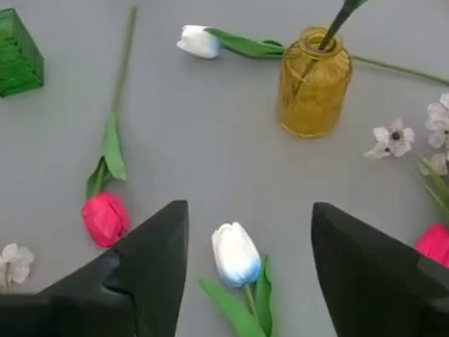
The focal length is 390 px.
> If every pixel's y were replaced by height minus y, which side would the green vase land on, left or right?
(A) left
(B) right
A
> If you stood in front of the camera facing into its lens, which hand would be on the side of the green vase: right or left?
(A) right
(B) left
A
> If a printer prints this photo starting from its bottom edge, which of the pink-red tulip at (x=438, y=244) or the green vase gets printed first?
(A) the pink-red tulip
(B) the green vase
A
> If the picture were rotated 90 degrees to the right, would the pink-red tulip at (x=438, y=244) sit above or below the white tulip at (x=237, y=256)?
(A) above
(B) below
B
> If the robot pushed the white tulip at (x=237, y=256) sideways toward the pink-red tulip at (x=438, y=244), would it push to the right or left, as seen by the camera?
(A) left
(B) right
B
